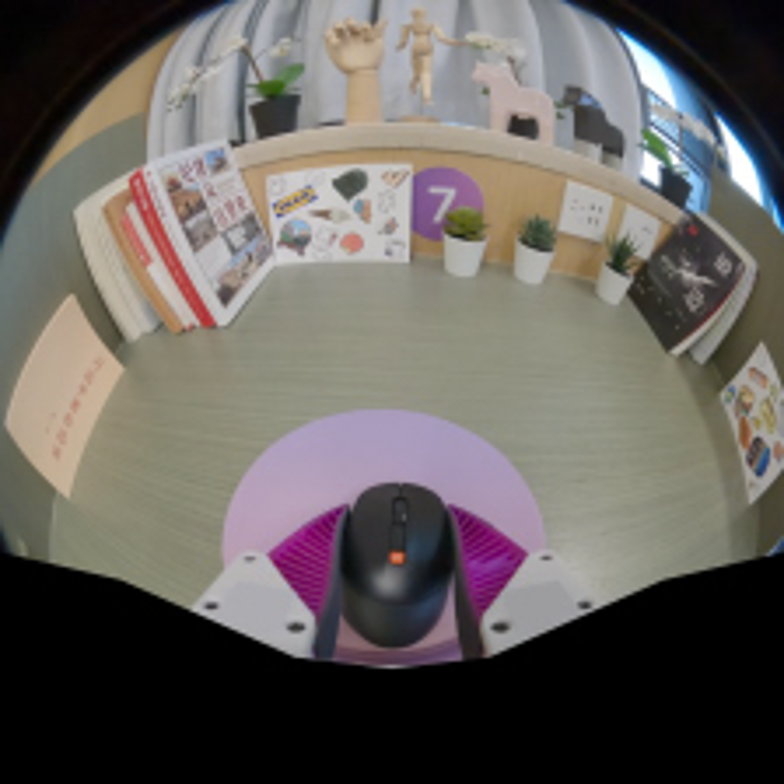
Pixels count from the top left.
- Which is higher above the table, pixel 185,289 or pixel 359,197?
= pixel 359,197
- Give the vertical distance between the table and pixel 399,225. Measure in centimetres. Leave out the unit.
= 5.7
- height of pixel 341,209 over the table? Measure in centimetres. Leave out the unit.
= 8.2
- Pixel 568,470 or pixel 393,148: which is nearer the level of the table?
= pixel 568,470
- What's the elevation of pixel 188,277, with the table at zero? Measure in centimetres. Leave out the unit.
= 8.1
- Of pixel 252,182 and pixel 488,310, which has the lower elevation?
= pixel 488,310
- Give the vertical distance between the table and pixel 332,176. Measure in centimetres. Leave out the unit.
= 13.5
